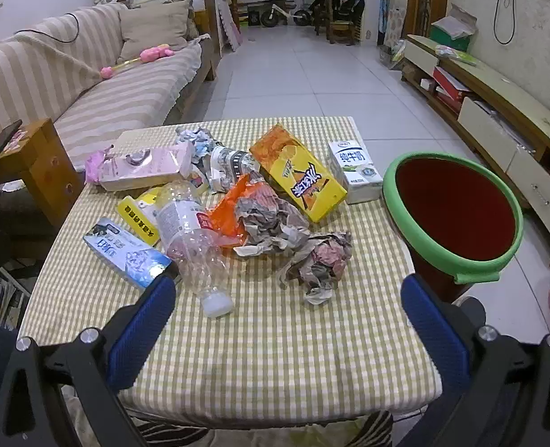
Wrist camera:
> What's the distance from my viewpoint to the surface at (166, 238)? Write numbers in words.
three hundred eight millimetres
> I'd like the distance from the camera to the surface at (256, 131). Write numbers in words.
five hundred thirty millimetres
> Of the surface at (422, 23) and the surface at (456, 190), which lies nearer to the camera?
the surface at (456, 190)
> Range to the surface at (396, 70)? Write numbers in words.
two thousand thirty-six millimetres
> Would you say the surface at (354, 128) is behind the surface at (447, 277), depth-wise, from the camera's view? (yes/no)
yes
